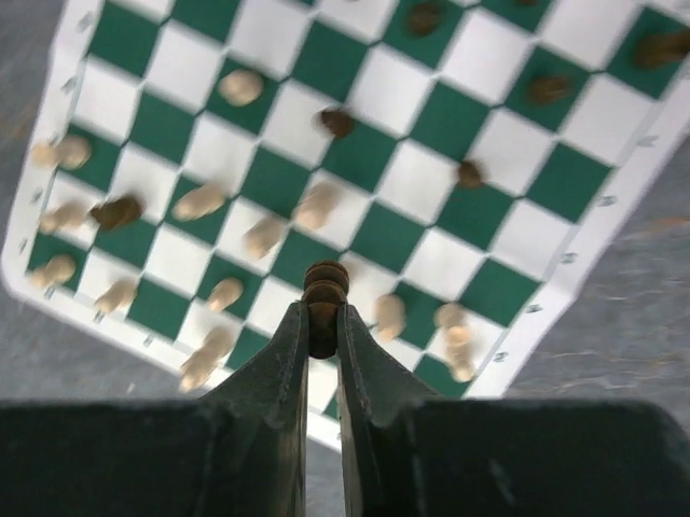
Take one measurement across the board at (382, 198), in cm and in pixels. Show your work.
Real size ≈ 37.5 cm
Endpoints: (15, 198), (639, 198)
Apparent size = 639 - 15 = 624 px
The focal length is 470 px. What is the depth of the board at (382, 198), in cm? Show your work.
Depth = focal length × real size / apparent size = 470 × 37.5 / 624 = 28.2 cm
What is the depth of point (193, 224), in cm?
28.7
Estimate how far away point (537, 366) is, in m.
0.29
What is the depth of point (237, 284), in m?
0.29
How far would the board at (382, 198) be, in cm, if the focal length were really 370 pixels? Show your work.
Depth = focal length × real size / apparent size = 370 × 37.5 / 624 = 22.2 cm
